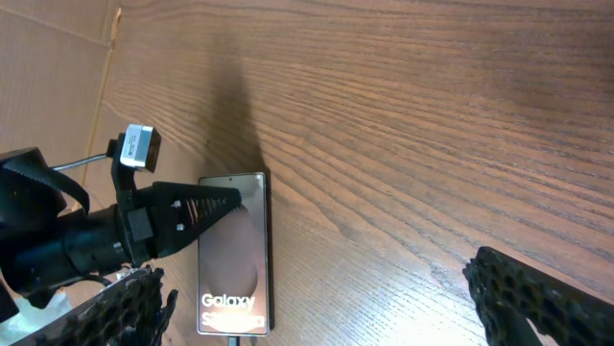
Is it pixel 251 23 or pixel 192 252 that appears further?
pixel 192 252

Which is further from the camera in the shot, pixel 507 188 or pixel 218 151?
pixel 218 151

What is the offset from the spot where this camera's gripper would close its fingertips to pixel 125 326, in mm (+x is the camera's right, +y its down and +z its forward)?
(-46, 5, -16)

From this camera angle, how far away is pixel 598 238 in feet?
0.554

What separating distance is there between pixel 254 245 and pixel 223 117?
16.9 centimetres

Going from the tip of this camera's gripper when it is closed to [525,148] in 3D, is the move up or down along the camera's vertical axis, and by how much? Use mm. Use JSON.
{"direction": "up", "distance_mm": 49}

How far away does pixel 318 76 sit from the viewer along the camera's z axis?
0.302 metres

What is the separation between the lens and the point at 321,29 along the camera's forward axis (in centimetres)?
30.5

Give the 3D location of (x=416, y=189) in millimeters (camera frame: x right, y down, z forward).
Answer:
(85, 14, 233)

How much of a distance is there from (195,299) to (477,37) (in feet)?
1.335

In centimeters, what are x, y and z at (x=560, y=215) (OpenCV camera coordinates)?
(14.9, 2.6, 17.9)

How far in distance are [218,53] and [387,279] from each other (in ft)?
1.137

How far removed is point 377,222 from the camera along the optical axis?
251 mm

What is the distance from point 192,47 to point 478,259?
474 mm

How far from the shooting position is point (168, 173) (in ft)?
1.539

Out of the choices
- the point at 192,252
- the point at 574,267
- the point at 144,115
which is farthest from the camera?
the point at 144,115

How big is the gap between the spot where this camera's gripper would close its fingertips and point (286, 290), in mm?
225

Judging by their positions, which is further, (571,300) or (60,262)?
(60,262)

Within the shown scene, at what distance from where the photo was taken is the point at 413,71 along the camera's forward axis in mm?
242

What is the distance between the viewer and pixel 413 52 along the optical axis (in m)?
0.244

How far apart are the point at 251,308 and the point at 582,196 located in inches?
11.27

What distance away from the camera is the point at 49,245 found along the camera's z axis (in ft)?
0.843

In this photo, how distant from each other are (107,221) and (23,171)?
0.072 meters

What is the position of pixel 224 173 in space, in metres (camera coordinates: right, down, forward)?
(-0.097, 0.002, 0.381)

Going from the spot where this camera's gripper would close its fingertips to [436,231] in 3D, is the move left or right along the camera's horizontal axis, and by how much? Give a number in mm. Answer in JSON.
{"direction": "right", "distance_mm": 95}

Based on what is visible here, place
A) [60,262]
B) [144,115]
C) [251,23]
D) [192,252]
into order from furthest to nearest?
1. [144,115]
2. [192,252]
3. [251,23]
4. [60,262]

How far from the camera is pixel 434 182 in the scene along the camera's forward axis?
22.6cm
